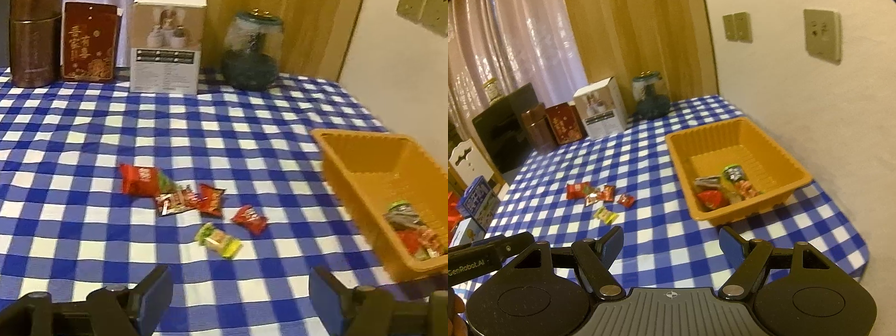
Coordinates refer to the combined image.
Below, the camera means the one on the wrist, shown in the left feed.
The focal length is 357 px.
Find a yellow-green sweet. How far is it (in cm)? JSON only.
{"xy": [218, 242], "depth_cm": 38.6}
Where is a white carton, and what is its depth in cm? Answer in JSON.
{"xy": [168, 43], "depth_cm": 61.8}
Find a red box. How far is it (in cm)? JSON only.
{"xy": [89, 41], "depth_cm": 60.8}
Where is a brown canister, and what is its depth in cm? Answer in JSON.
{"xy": [35, 36], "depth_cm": 55.5}
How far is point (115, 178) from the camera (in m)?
0.45
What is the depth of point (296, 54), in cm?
85.2
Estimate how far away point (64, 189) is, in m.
0.41
